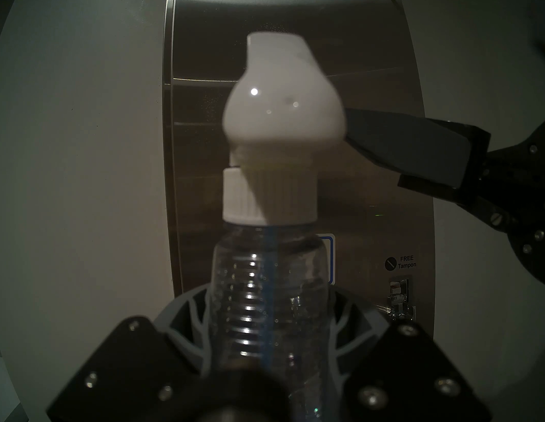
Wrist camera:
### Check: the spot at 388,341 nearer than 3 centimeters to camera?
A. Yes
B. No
B.

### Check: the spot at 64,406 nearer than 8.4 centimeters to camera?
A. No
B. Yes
B.

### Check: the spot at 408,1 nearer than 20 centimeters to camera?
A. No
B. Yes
A.

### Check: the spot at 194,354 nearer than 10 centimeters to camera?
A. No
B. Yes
B.

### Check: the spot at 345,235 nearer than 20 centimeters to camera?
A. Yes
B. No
B.

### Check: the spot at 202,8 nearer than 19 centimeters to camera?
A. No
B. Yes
A.

